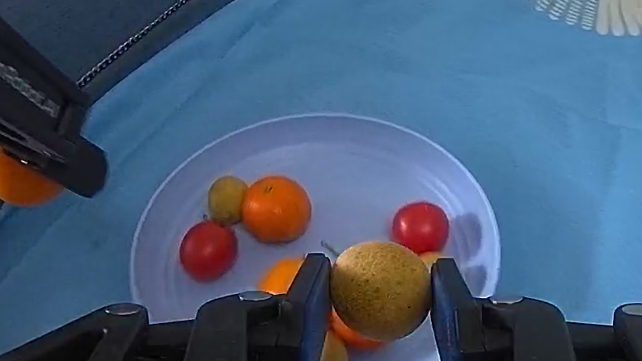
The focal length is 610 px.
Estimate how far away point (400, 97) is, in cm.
42.9
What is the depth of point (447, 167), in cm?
35.1
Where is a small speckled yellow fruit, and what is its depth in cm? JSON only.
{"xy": [378, 279], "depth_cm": 12.8}
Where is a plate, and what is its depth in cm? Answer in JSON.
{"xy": [359, 169], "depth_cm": 36.7}
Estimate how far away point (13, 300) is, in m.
0.303
